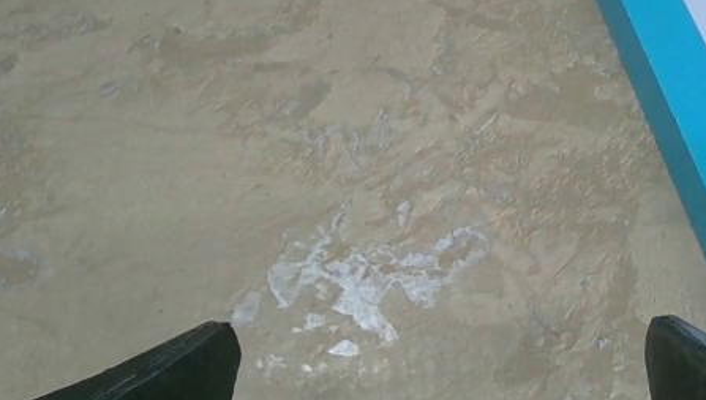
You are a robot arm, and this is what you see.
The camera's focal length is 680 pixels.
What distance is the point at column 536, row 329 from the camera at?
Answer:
7.3 in
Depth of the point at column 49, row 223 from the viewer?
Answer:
9.4 in
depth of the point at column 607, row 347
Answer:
7.0 in
